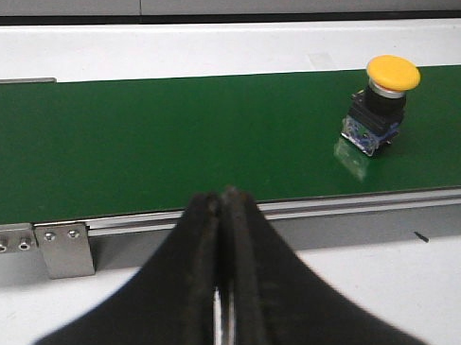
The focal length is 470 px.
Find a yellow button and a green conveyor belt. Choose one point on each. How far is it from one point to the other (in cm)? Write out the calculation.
Yellow button: at (392, 72), depth ≈ 34.9 cm
Green conveyor belt: at (39, 151), depth ≈ 36.1 cm
Gap across the image ≈ 27.4 cm
Depth gap = 36.1 - 34.9 = 1.2 cm
Distance = √(gap across the image² + depth gap²) = √(27.4² + 1.2²) = 27.4 cm
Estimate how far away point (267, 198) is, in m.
0.34
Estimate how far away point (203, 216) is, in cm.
9.6
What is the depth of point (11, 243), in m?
0.32
